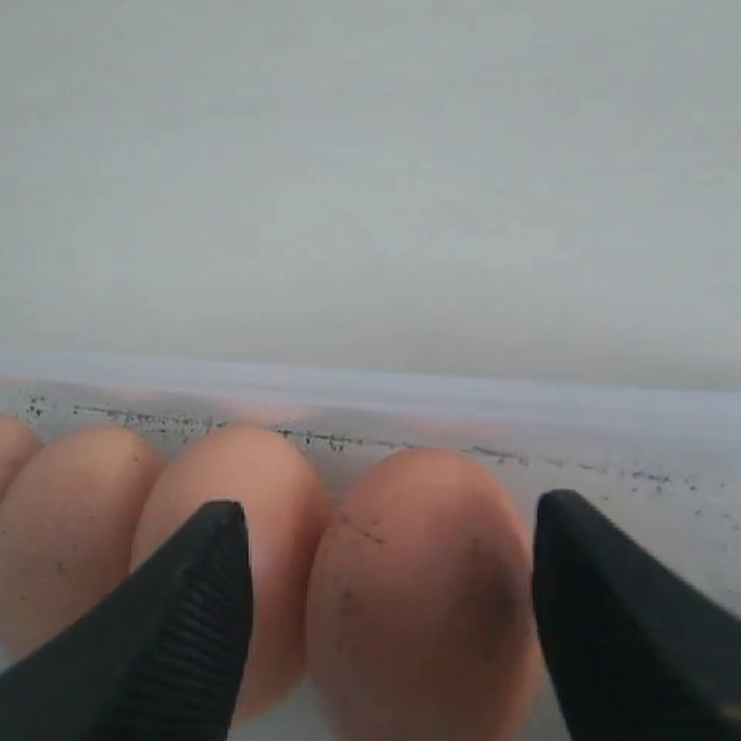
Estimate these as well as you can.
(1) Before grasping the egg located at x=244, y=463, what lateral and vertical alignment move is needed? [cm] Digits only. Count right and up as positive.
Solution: [-2.7, 0.0]
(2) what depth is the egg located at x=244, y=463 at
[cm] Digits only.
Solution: 14.7
